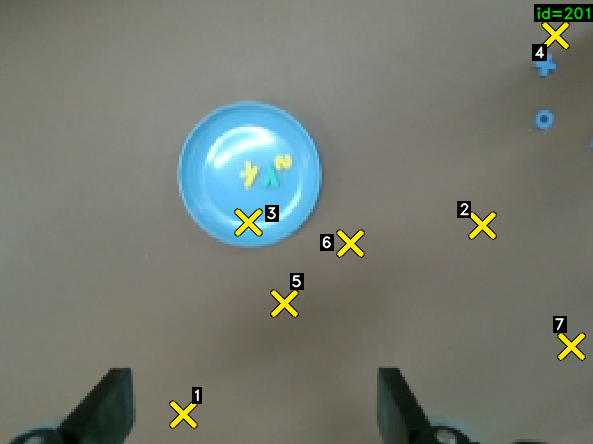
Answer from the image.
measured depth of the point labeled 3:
23.6 in.
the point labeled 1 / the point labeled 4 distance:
30.8 in.
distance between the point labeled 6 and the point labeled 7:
15.1 in.
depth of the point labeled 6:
24.3 in.
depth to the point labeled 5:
24.6 in.
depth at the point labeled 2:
24.4 in.
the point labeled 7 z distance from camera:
25.7 in.
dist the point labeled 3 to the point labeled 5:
5.3 in.
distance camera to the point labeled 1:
25.3 in.
